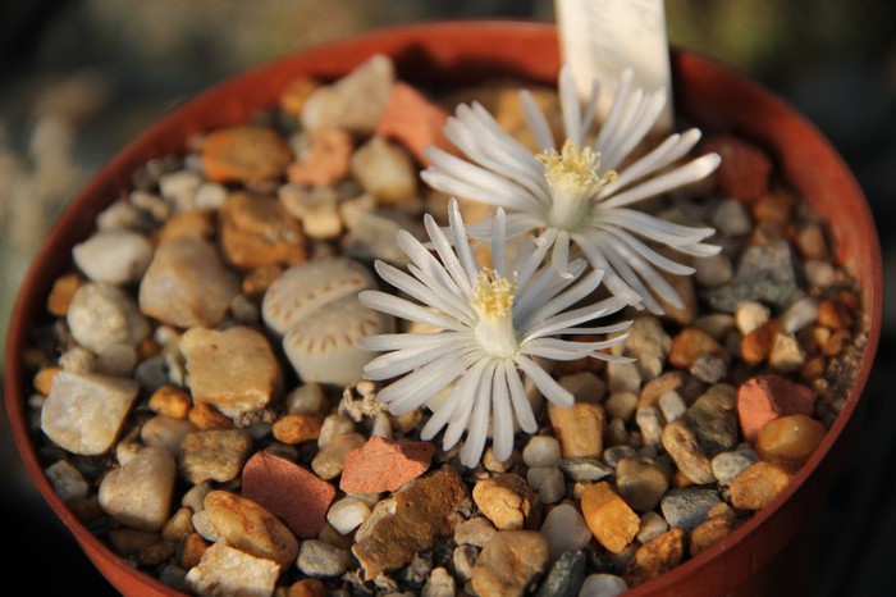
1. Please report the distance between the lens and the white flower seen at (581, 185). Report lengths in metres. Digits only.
0.180
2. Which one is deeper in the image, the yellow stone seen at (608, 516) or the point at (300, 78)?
point at (300, 78)
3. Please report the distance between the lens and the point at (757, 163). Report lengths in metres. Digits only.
0.194
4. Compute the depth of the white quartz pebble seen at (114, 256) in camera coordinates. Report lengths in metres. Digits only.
0.192
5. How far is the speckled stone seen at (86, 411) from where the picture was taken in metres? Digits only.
0.178
